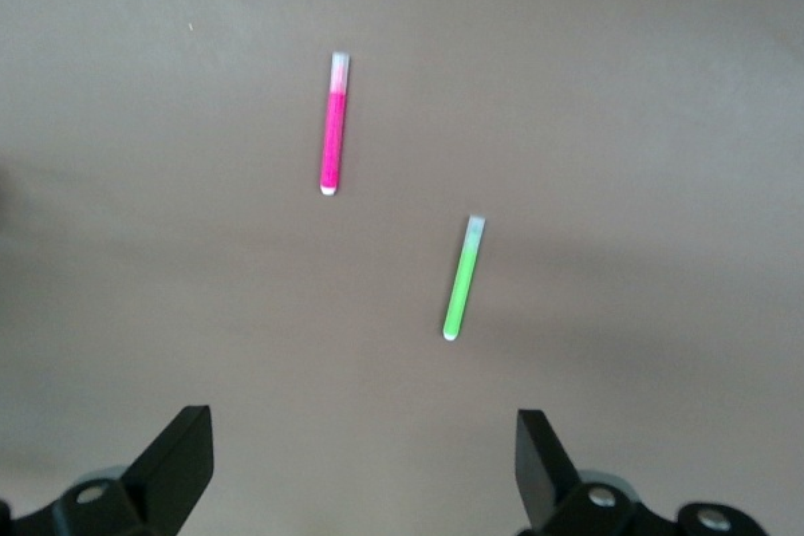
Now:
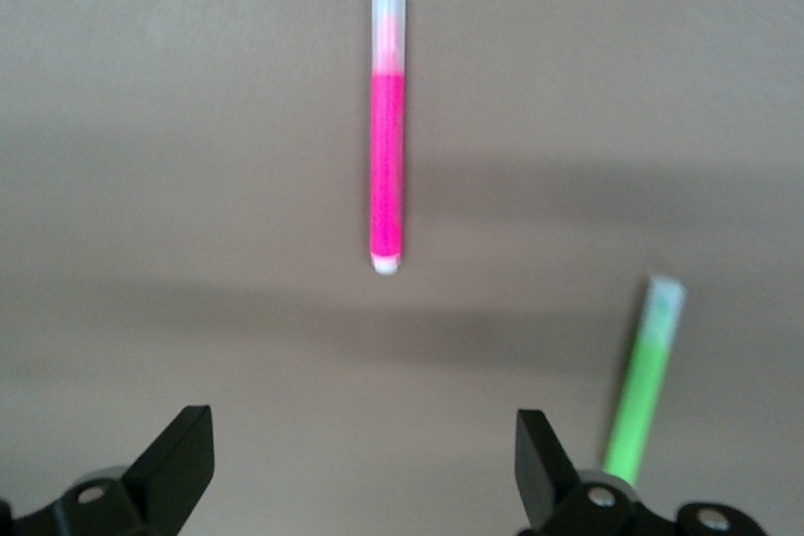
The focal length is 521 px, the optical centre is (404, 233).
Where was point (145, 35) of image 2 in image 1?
[217, 61]
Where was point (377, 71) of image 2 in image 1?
[331, 93]
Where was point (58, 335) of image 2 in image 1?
[142, 217]
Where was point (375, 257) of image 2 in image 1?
[322, 187]
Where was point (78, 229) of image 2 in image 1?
[165, 158]
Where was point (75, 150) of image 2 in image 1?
[171, 115]
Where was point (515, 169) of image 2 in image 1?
[399, 149]
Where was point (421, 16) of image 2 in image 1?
[357, 67]
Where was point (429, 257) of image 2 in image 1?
[352, 192]
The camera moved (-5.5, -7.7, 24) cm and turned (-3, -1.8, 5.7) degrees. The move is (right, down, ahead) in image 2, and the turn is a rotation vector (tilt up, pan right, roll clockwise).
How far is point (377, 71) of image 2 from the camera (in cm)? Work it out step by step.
Same point in image 1: (331, 93)
Lens distortion: small
Without the rotation = (331, 93) rotated by (3, 1.8, -5.7) degrees = (332, 71)
Parallax in x = 332 - 377 = -45 px
Pixels from centre = 332 - 404 = -72 px
Depth = (focal length × move right - pixels from centre × move ahead) / parallax = (521 × (-5.5) - (-72) × 24) / (-45) = (-2865.5 - (-1728)) / (-45) = -1137.5 / (-45) = 25.3 cm
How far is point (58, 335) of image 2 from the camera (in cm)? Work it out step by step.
Same point in image 1: (142, 217)
Lens distortion: small
Without the rotation = (142, 217) rotated by (3, 1.8, -5.7) degrees = (160, 215)
Parallax in y = 215 - 335 = -120 px
Pixels from centre = 215 - 233 = -18 px
Depth = (focal length × move down - pixels from centre × move ahead) / parallax = (521 × (-7.7) - (-18) × 24) / (-120) = (-4011.7 - (-432)) / (-120) = -3579.7 / (-120) = 29.8 cm
